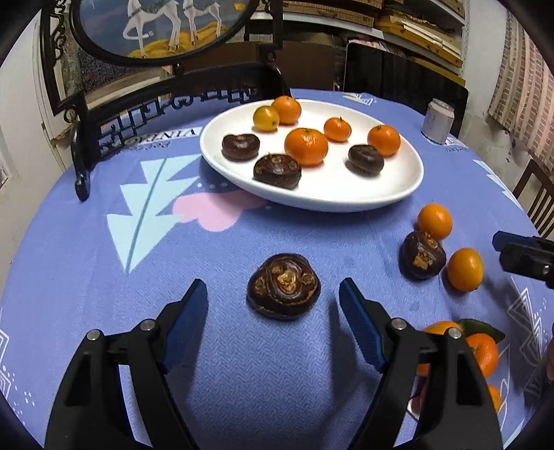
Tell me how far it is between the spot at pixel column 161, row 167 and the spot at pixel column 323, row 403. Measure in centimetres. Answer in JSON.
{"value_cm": 27.4}

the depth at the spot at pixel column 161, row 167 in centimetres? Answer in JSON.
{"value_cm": 22.4}

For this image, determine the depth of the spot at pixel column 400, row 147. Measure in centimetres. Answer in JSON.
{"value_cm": 23.0}

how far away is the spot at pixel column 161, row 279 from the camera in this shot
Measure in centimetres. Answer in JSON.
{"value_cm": 13.4}

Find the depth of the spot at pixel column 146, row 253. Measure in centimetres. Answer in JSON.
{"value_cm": 14.7}

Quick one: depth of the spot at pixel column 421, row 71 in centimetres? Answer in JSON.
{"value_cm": 103.9}

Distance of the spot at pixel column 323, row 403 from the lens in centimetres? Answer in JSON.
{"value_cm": 8.6}

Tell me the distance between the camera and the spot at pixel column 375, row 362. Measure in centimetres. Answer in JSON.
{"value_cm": 6.1}

